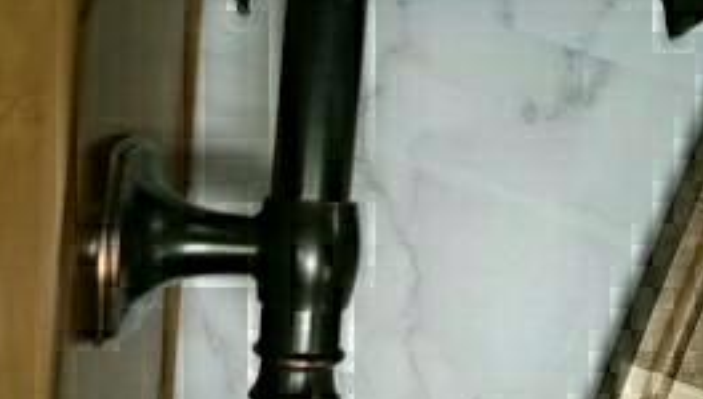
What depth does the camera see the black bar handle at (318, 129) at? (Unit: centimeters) Along the camera's viewing axis, the black bar handle at (318, 129) is 20.7 centimeters out.
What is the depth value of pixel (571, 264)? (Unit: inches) In this image, the depth of pixel (571, 264) is roughly 11.3 inches.
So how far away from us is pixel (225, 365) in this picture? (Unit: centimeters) The distance between the lens and pixel (225, 365) is 29.2 centimeters.
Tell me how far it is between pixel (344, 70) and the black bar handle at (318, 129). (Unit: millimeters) The Euclidean distance from pixel (344, 70) to the black bar handle at (318, 129) measures 16 millimeters.
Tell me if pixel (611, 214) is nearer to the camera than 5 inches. no
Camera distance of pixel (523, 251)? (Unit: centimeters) In camera coordinates, pixel (523, 251) has a depth of 28.8 centimeters.
